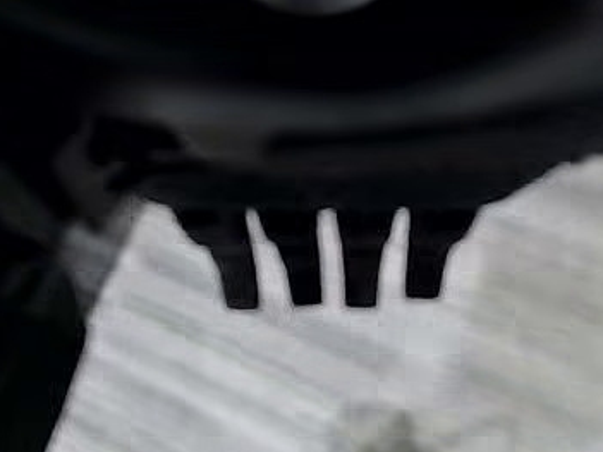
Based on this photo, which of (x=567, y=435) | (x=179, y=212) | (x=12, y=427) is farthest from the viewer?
(x=567, y=435)

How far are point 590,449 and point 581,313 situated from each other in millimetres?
145

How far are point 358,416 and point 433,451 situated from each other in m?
0.095

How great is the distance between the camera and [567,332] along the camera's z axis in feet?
1.753

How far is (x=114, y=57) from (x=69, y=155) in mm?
15

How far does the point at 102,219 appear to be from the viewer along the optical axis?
74 millimetres

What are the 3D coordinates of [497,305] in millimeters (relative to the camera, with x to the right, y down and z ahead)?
(225, 89, 571)

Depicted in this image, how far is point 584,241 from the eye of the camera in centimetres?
56.5

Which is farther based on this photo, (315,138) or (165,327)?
(165,327)

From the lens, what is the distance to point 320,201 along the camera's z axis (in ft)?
0.254

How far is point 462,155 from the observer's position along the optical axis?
2.57 inches

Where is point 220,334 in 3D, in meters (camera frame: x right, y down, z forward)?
(-0.105, 0.141, 0.672)

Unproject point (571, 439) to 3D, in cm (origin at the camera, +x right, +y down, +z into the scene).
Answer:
(28.3, 22.1, 49.4)

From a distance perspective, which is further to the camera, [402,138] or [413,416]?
[413,416]

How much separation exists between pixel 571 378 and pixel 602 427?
0.187ft

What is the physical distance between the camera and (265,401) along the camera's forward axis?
0.628m

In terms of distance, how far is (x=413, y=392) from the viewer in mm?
564

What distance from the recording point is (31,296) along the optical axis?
0.064 m

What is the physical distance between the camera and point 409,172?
0.227 ft

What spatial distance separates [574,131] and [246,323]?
0.636 m

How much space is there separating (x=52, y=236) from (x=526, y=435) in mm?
563

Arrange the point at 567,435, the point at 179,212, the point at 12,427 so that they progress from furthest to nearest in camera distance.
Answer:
the point at 567,435
the point at 179,212
the point at 12,427

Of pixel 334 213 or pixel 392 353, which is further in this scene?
pixel 392 353
